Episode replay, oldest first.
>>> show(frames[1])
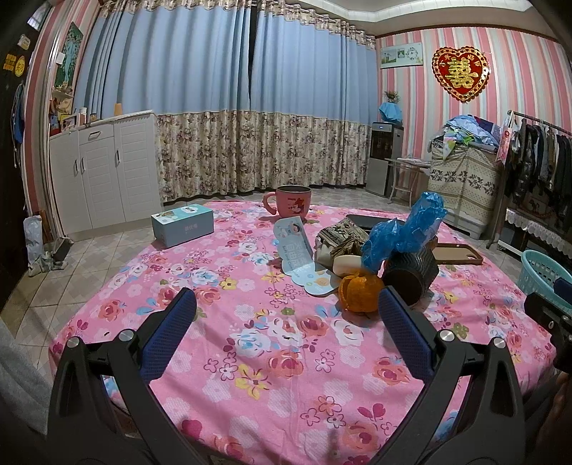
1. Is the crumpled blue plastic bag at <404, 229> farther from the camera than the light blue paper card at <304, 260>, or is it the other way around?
light blue paper card
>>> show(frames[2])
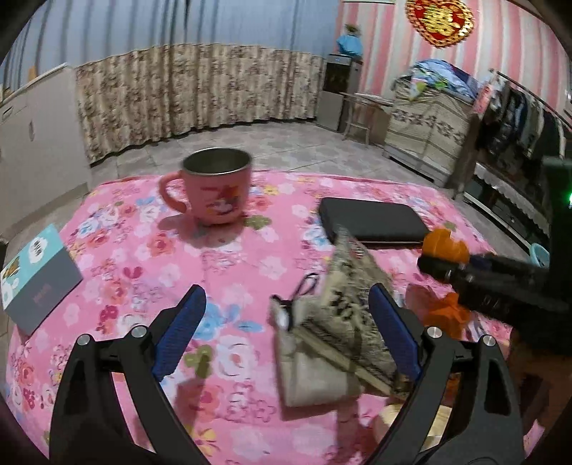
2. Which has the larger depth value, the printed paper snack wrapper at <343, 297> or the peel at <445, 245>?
peel
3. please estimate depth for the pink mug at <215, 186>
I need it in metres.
0.197
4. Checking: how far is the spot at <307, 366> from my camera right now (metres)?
0.109
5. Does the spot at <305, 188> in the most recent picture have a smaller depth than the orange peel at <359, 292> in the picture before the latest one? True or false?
False.
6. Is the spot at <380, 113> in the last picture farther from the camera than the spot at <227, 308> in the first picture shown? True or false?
True.
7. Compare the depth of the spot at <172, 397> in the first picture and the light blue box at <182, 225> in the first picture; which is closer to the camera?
spot at <172, 397> in the first picture
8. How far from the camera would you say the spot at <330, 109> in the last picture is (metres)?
2.458
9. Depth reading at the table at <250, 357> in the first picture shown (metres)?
0.171
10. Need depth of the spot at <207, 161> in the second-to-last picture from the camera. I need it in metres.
2.174
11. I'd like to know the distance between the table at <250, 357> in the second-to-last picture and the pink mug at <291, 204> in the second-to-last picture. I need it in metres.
0.338
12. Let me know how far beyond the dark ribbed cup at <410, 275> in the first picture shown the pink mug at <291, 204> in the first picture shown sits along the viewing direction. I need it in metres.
0.252
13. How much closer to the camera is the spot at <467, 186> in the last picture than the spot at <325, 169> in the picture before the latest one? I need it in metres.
1.336
